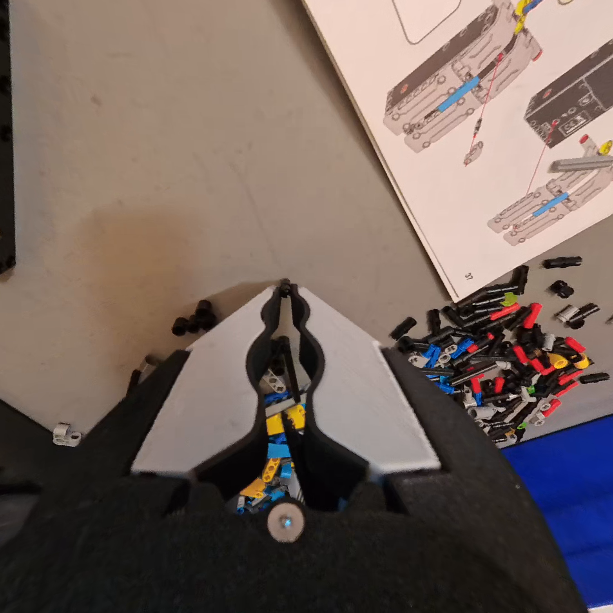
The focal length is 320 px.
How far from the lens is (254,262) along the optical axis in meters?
0.159

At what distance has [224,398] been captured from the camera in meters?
0.077

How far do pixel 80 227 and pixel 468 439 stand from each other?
0.170 metres

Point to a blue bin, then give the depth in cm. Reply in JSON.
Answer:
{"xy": [585, 494], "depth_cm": 21.9}

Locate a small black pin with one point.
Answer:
(285, 283)

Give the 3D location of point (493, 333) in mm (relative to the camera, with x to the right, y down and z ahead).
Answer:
(111, 17, 196)

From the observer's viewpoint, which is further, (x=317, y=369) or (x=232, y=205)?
(x=232, y=205)

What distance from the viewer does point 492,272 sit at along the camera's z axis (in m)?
0.172

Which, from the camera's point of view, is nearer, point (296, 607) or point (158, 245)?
point (296, 607)

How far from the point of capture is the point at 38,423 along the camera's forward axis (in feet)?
0.666

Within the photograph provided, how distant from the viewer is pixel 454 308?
7.34 inches

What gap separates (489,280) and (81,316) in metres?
0.221

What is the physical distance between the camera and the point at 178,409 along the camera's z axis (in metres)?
0.074

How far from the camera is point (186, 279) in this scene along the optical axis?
0.160 metres

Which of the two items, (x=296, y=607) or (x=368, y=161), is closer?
(x=296, y=607)

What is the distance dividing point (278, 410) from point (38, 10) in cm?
20.9

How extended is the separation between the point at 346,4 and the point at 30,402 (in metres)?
0.262

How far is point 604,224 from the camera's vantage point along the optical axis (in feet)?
0.550

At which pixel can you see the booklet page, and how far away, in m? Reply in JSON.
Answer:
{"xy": [504, 87], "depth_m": 0.126}

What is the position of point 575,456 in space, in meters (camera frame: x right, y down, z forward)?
(0.198, 0.112, 0.240)
